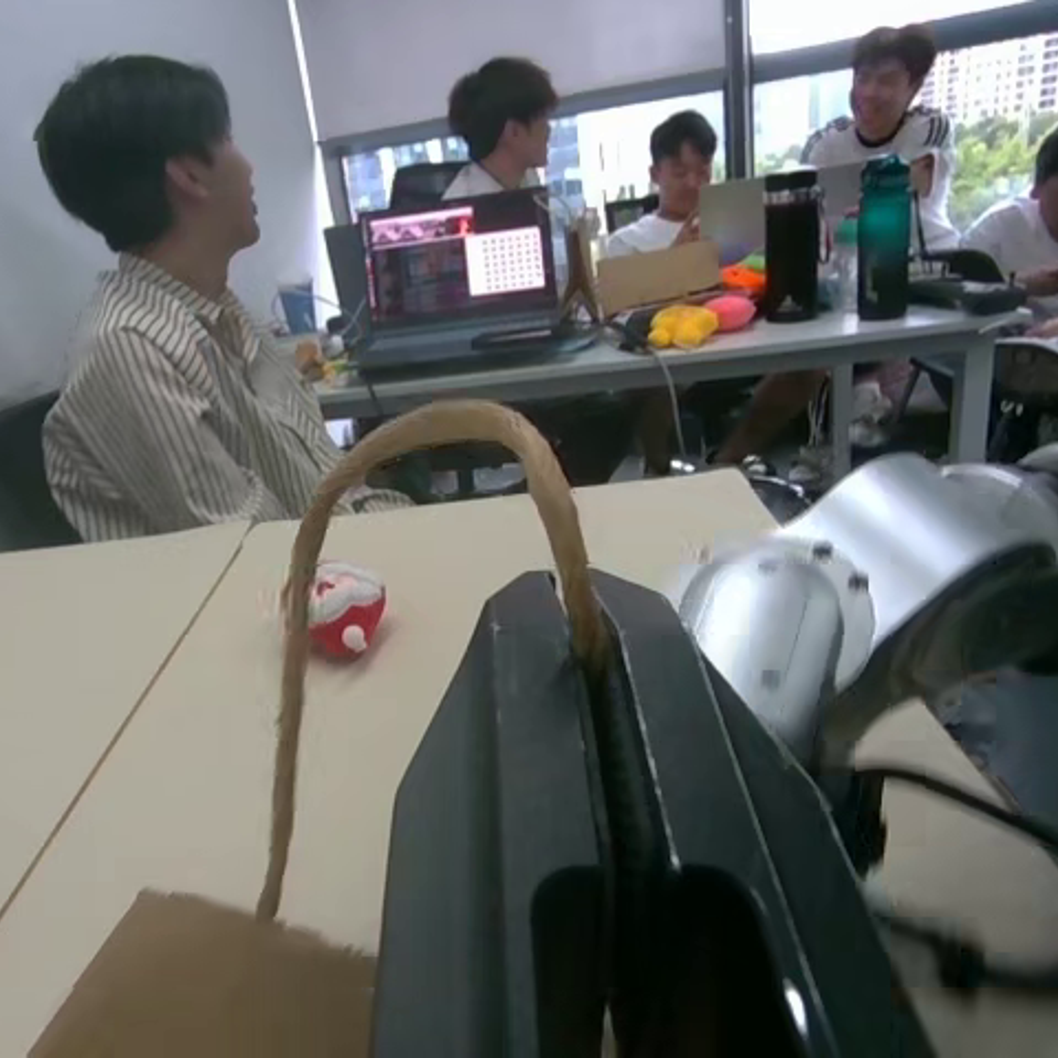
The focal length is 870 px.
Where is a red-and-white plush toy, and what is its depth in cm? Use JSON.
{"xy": [347, 594], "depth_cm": 53.4}
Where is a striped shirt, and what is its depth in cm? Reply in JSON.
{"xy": [186, 424], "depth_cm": 88.9}
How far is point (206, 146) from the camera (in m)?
0.943
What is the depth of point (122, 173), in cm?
91.8
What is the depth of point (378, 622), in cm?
53.9
